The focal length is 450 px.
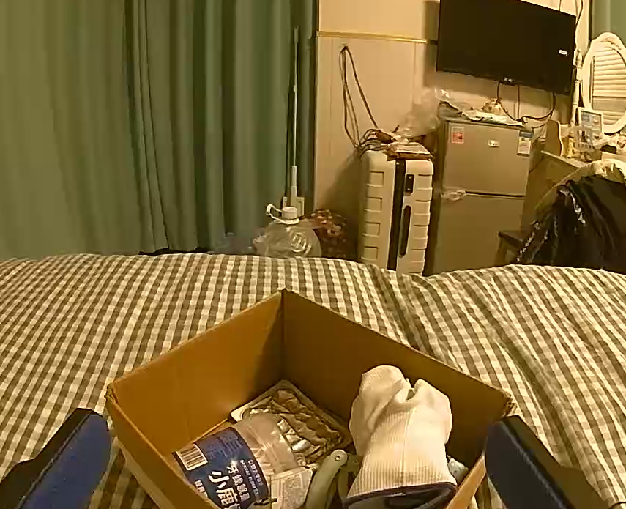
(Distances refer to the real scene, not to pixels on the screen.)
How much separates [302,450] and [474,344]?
24.3cm

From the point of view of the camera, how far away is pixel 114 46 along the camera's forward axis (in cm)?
181.5

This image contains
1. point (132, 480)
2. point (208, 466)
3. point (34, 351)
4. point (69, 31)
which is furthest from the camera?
point (69, 31)

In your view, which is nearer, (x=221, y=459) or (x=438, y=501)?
(x=438, y=501)

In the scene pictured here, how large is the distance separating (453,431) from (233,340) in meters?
0.190

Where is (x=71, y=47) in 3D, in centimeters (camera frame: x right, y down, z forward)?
(-90.9, -80.7, 142.0)

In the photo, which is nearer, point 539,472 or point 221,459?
point 539,472

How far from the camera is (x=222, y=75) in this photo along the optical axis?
6.783 feet

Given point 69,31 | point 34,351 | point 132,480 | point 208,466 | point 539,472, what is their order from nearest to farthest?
point 539,472
point 208,466
point 132,480
point 34,351
point 69,31

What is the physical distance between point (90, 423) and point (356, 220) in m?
2.043

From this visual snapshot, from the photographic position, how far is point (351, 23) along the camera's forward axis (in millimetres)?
1937

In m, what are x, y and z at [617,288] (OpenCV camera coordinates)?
(0.461, 0.043, 0.571)

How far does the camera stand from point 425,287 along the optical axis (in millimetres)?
614

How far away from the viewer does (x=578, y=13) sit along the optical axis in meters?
1.809

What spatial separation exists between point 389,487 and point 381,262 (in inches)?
66.38

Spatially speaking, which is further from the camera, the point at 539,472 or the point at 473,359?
the point at 473,359

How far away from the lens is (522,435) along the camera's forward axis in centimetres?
9.0

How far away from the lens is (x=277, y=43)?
6.603ft

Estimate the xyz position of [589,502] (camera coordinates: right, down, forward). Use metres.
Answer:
(0.054, 0.047, 0.066)

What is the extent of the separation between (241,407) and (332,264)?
0.310 meters

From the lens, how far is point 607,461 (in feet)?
1.057

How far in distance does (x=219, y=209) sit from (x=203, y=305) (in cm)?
180.3

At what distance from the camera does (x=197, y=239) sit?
2.353 metres
